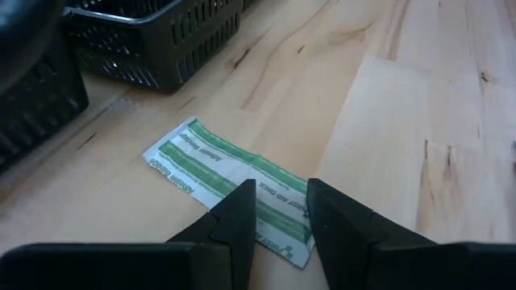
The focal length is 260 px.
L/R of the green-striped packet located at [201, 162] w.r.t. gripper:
left
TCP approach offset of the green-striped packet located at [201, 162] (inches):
0.8
